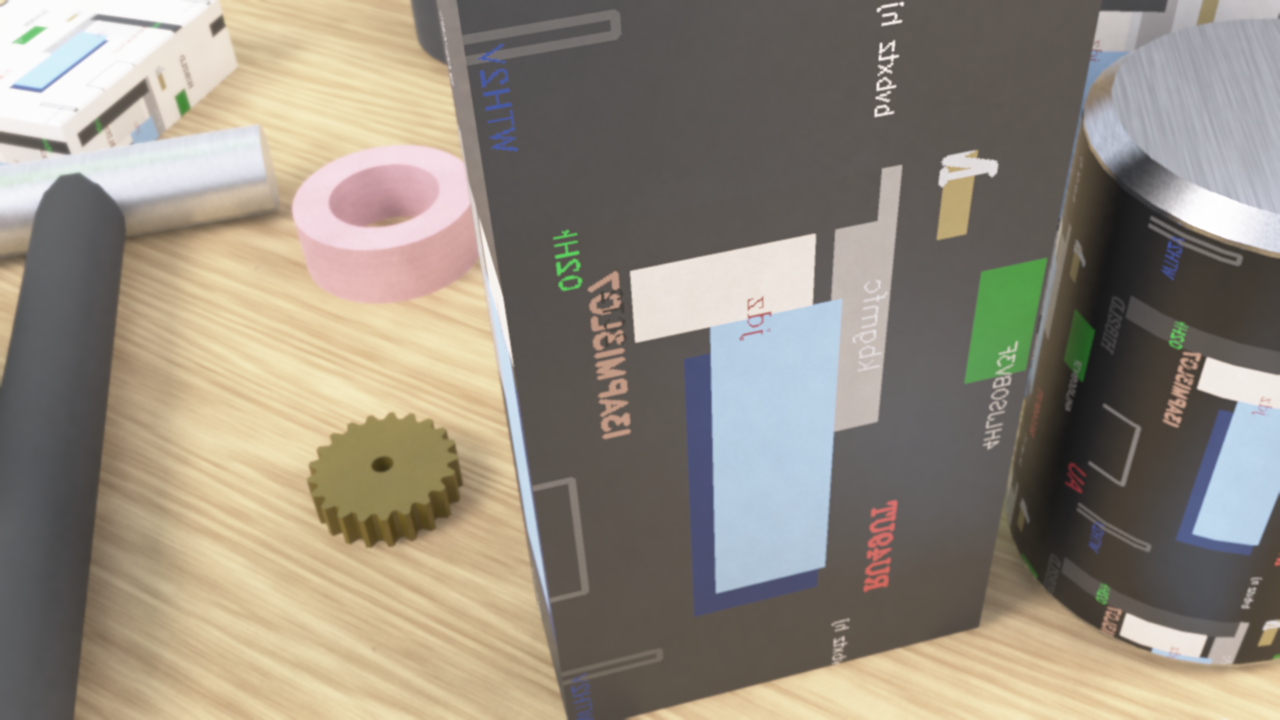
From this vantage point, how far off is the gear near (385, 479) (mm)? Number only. 308
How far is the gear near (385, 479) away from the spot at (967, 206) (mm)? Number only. 161
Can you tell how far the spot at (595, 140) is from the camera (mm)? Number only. 177
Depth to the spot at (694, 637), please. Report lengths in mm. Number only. 255
